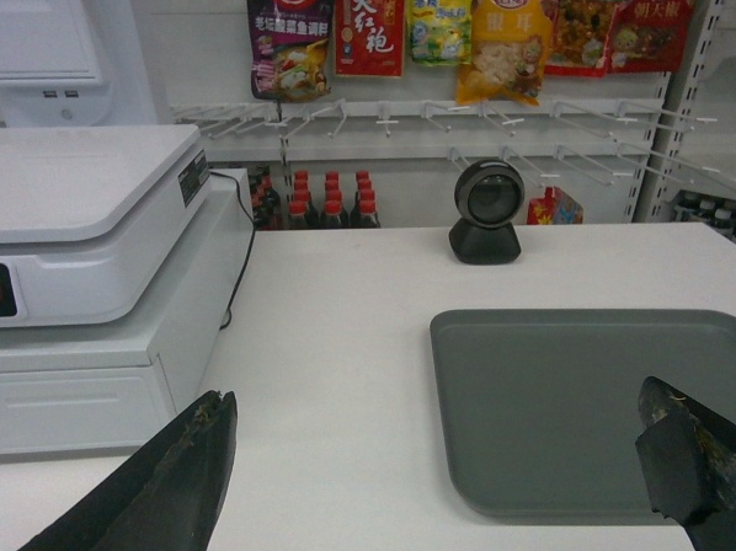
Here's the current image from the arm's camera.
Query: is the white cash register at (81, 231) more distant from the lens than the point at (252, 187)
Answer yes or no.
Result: no
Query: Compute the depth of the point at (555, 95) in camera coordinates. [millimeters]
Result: 1099
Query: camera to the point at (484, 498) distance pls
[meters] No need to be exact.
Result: 0.35
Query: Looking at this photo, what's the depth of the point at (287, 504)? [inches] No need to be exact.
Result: 14
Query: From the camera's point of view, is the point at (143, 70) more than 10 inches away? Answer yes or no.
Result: yes
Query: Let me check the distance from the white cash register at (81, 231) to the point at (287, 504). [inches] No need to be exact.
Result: 9
